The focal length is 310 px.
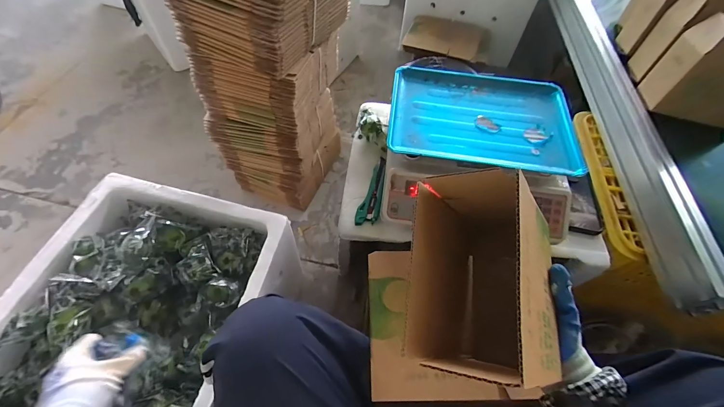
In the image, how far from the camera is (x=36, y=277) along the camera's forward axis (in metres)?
0.51

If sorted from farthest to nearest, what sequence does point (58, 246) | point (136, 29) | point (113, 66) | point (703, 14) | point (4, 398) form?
point (136, 29)
point (113, 66)
point (703, 14)
point (58, 246)
point (4, 398)

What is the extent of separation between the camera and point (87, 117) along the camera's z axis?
1.13 metres

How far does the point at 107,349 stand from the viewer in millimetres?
403

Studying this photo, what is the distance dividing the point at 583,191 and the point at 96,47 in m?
1.89

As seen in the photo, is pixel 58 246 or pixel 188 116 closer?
pixel 58 246

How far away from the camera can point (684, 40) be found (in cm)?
63.9

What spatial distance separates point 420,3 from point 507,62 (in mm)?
515

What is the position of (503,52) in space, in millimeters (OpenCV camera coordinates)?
(668, -713, 1466)

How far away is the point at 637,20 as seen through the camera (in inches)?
32.31

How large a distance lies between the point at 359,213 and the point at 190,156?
78.8cm

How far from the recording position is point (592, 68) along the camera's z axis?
2.927ft

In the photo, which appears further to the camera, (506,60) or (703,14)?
(506,60)

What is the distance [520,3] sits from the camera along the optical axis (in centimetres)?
129.5

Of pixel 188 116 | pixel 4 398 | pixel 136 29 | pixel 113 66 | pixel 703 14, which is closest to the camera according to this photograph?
pixel 4 398

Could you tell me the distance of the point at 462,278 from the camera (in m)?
0.41

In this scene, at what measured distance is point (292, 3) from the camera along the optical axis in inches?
19.16

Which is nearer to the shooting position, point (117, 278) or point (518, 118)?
point (117, 278)

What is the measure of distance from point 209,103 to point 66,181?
0.69 meters

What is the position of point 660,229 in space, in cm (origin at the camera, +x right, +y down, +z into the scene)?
(57.5, 5.1, 59.9)

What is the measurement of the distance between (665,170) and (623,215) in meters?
0.12

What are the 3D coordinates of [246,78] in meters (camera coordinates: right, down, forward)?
(-0.221, -0.240, 0.596)

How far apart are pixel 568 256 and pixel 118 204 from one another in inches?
34.48
